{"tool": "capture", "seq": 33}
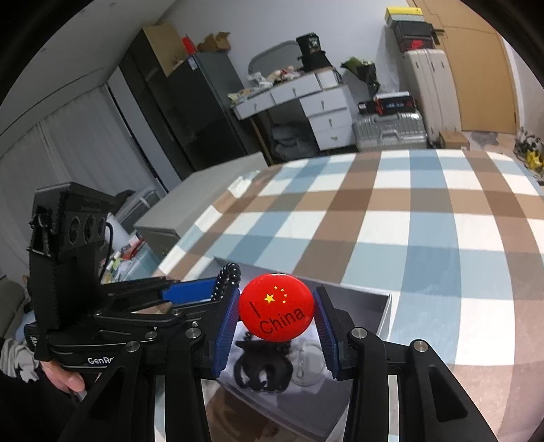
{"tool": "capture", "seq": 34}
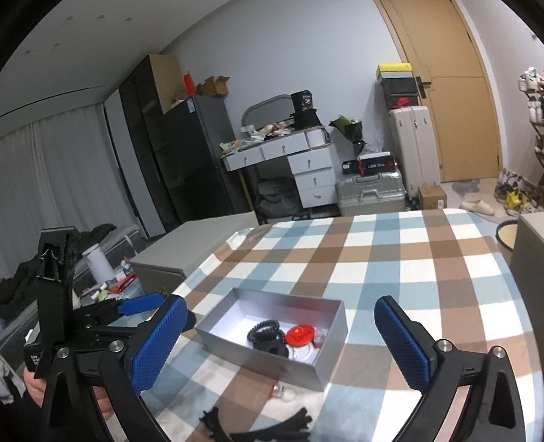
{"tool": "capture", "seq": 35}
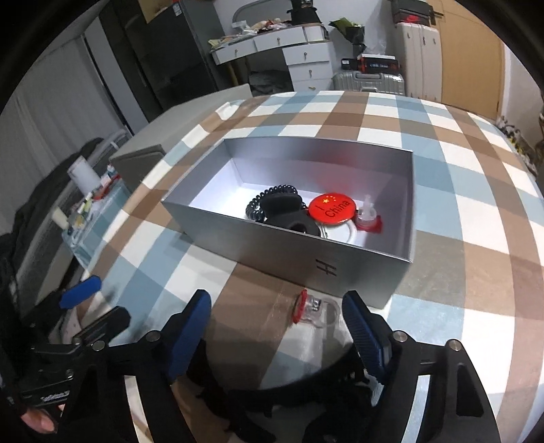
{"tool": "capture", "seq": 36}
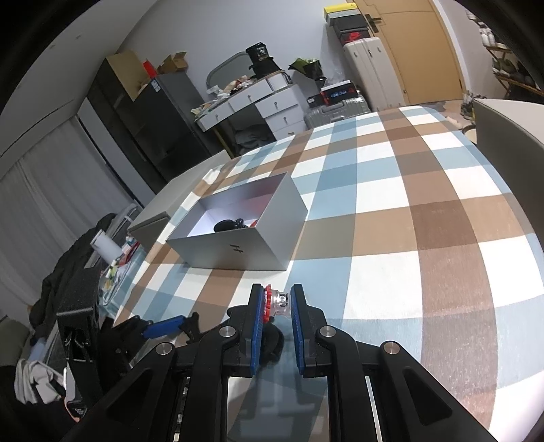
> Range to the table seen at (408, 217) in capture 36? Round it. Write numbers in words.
eighteen centimetres
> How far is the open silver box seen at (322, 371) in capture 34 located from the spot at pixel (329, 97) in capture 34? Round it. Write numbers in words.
two hundred twelve centimetres
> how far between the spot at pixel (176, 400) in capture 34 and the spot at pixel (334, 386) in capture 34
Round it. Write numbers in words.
twenty-two centimetres
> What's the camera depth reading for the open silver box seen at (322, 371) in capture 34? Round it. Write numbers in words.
nineteen centimetres
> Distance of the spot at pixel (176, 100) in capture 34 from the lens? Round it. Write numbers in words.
two hundred thirteen centimetres
